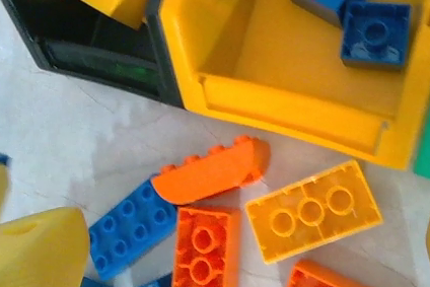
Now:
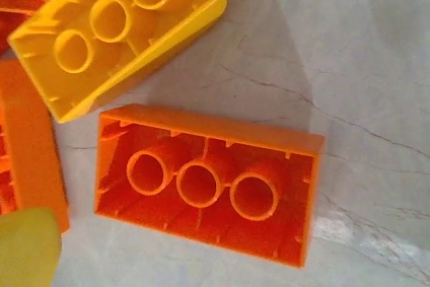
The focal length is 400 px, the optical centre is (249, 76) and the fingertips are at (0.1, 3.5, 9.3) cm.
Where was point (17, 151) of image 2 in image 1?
[228, 271]
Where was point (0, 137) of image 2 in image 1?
[220, 259]
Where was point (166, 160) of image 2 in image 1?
out of view
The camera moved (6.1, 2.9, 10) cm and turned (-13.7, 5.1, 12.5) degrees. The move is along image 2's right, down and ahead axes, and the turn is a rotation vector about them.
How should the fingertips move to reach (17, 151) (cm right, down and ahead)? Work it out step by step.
Same point in image 1: (228, 271)
Lens distortion: small
Corrected for the turn = (228, 271) rotated by (13.7, -5.1, -12.5) degrees = (225, 168)
Parallax in x = 225 - 17 = 208 px
Pixels from centre = 225 - 249 = -24 px
Depth = (focal length * move right - pixels from centre * move ahead) / parallax = (400 * 6.1 - (-24) * 10) / 208 = (2440 - (-240)) / 208 = 2680 / 208 = 12.9 cm
Right of the camera = (x - centre x) * depth / focal length = (17 - 249) * 12.9 / 400 = -7.5 cm
Down from the camera = (y - centre y) * depth / focal length = (151 - 76) * 12.9 / 400 = 2.4 cm
Offset = (right, down, depth) - fingertips = (-7.5, 2.4, 12.9) - (0.1, 3.5, 9.3) = (-7.6, -1.1, 3.6) cm
Between the fingers? no
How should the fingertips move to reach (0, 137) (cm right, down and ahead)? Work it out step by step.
Same point in image 1: (220, 259)
Lens distortion: small
Corrected for the turn = (220, 259) rotated by (13.7, -5.1, -12.5) degrees = (215, 160)
Parallax in x = 215 - 0 = 215 px
Pixels from centre = 215 - 249 = -34 px
Depth = (focal length * move right - pixels from centre * move ahead) / parallax = (400 * 6.1 - (-34) * 10) / 215 = (2440 - (-340)) / 215 = 2780 / 215 = 12.9 cm
Right of the camera = (x - centre x) * depth / focal length = (0 - 249) * 12.9 / 400 = -8.0 cm
Down from the camera = (y - centre y) * depth / focal length = (137 - 76) * 12.9 / 400 = 2.0 cm
Offset = (right, down, depth) - fingertips = (-8.0, 2.0, 12.9) - (0.1, 3.5, 9.3) = (-8.1, -1.5, 3.6) cm
Between the fingers? no
